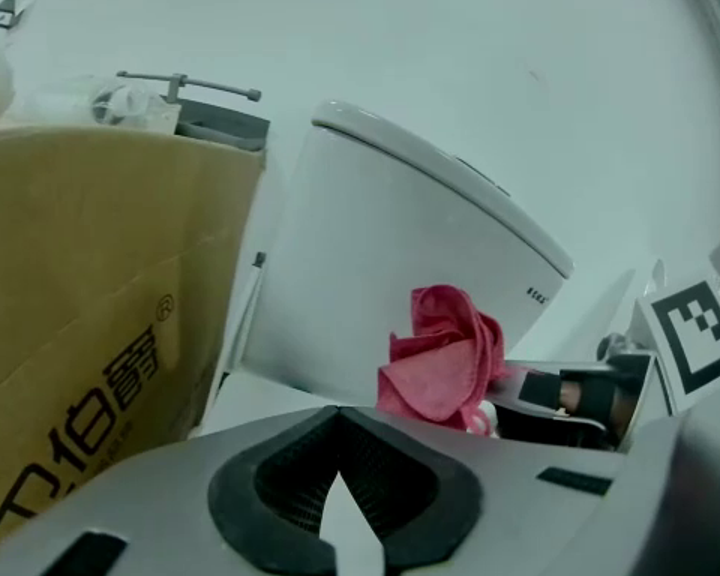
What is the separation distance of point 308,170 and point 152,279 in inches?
7.33

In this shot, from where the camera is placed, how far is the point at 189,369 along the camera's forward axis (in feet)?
1.06

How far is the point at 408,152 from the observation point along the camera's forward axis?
0.579 ft

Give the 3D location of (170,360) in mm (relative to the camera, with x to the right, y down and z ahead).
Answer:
(-265, 103, 247)

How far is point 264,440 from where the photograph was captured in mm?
69

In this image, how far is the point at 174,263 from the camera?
0.666ft

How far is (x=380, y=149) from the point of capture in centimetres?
17.6

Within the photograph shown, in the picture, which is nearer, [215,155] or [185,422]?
[215,155]

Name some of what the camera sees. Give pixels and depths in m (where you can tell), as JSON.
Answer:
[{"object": "toilet", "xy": [380, 260], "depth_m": 0.222}, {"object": "red cloth", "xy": [443, 356]}]

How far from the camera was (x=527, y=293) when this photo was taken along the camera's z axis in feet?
0.82

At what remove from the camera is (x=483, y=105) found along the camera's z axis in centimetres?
32.8

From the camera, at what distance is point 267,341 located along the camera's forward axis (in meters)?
0.26

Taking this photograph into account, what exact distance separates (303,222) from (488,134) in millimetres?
395

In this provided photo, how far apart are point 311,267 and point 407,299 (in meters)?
0.11

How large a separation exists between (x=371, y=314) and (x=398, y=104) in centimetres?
35.2

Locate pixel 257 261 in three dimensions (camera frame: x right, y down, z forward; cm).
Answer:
(-20.5, -5.4, 42.5)

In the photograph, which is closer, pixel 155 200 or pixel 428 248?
pixel 155 200

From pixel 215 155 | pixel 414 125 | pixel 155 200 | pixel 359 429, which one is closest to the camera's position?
pixel 359 429
